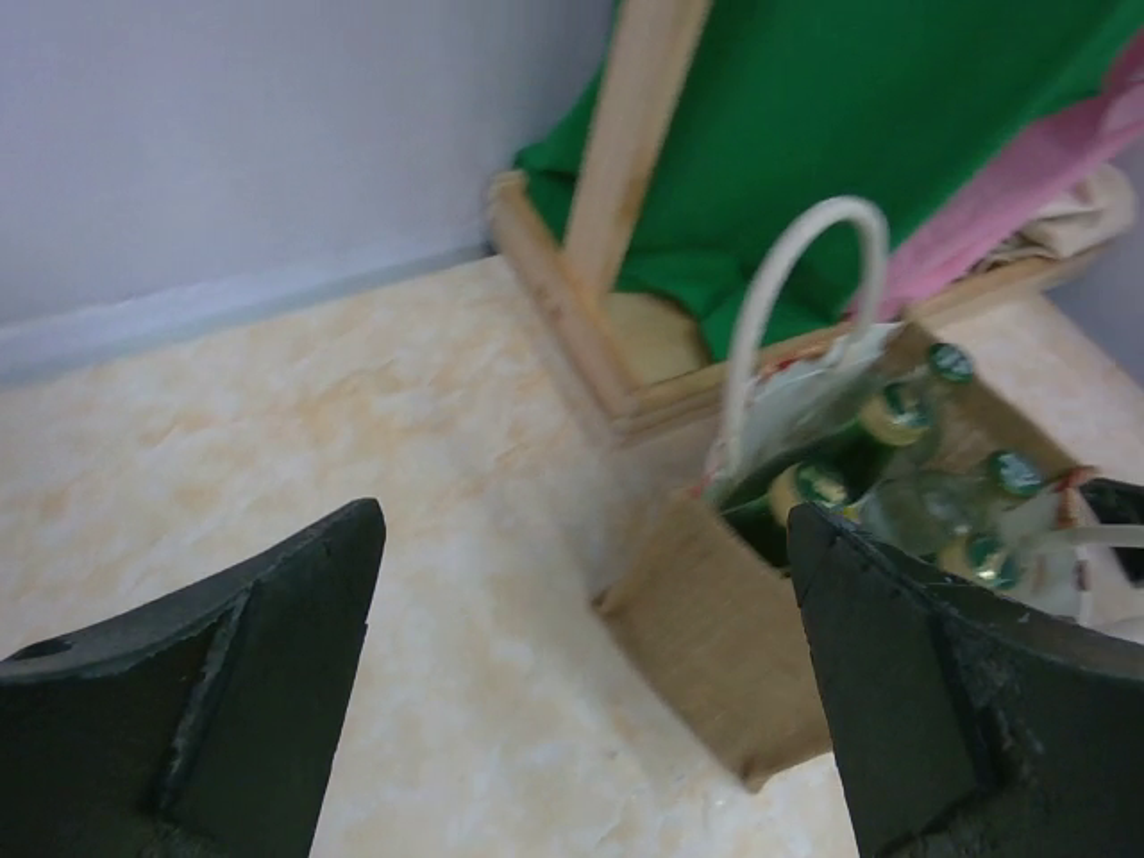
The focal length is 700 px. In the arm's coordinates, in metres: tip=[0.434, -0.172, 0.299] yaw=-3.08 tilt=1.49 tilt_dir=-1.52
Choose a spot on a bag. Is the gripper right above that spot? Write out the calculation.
Bag: at (751, 664)
Going straight down, the gripper lands at: (500, 763)
Error right in the picture ≈ 0.111 m
Error up in the picture ≈ 0.033 m
Picture right, in the arm's axes = (cos(yaw), sin(yaw)) = (cos(-3.08), sin(-3.08)) = (-0.998, -0.062)
Picture up, in the arm's axes = (-sin(yaw), cos(yaw)) = (0.062, -0.998)
Move = error right × picture right + error up × picture up = 0.111 × (-0.998, -0.062) + 0.033 × (0.062, -0.998) = (-0.109, -0.040) m
Goal = tip + move = (0.434, -0.172) + (-0.109, -0.040) = (0.325, -0.212) m
Length of the move = √((-0.109)² + (-0.040)²) = 0.116 m
Lined up (within 0.02 m)? 0.116 ≥ 0.02, so no
